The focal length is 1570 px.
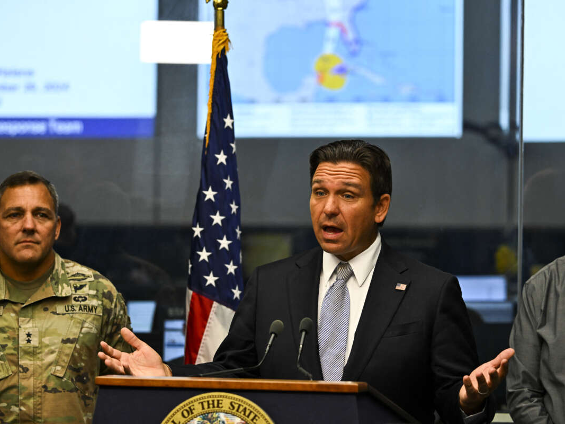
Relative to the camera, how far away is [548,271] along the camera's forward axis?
22.2ft

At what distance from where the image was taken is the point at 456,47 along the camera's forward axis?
9.94 meters

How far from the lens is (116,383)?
14.5ft

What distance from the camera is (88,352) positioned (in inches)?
279

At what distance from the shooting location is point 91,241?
10.1 meters

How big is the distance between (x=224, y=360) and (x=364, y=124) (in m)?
4.09

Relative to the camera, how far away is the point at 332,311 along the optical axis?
19.3 ft

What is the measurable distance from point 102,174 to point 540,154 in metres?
2.80

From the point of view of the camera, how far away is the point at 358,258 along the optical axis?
240 inches

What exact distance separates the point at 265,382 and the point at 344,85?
593cm

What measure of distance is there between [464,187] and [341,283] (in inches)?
156

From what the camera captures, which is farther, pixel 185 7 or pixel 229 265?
pixel 185 7

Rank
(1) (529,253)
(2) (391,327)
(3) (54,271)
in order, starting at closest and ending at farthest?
1. (2) (391,327)
2. (3) (54,271)
3. (1) (529,253)

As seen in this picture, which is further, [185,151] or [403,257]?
[185,151]

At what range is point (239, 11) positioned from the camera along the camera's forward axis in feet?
33.4

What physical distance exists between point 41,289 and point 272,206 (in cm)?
312

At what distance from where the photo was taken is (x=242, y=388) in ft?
13.9

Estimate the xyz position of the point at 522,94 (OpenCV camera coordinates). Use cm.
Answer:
(152, -74, 990)

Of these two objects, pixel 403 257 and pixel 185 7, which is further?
pixel 185 7

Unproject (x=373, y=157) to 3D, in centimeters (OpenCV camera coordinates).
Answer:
(35, -21, 611)

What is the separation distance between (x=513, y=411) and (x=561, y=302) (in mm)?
523

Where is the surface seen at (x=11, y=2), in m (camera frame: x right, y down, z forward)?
(-1.76, -1.36, 10.24)

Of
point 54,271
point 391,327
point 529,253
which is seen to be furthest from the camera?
point 529,253
